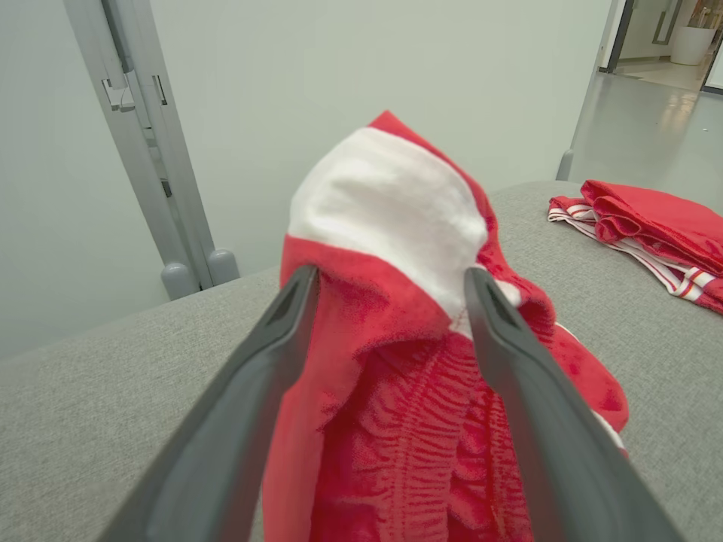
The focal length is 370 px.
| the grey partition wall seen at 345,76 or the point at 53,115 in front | The point at 53,115. |
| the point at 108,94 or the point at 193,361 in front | The point at 193,361. |
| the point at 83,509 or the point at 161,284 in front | The point at 83,509. |
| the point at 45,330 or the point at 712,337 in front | The point at 712,337. |
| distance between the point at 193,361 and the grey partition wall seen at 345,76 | 48.0 cm. |
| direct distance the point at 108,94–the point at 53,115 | 6.3 cm. |
